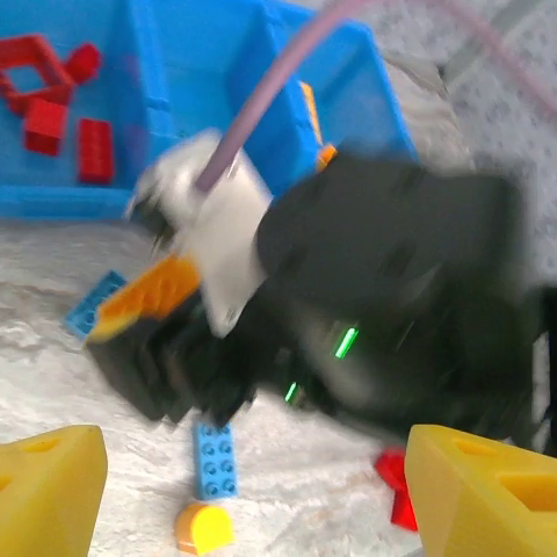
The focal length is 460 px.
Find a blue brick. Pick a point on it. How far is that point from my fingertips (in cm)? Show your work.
Where the fingertips would meet: at (255, 450), depth ≈ 9.3 cm
Blue brick: at (79, 319), depth ≈ 39.0 cm
Forward = object depth - fingertip depth = 39.0 - 9.3 = 29.7 cm
Right of the fingertips ≈ -14.7 cm
Down from the fingertips ≈ 0.0 cm
Straight-line distance = √(forward² + right² + down²) = √(29.7² + (-14.7)² + 0.0²) = 33.1 cm
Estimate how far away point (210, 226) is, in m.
0.183
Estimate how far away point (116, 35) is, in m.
0.460
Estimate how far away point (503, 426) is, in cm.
13.6
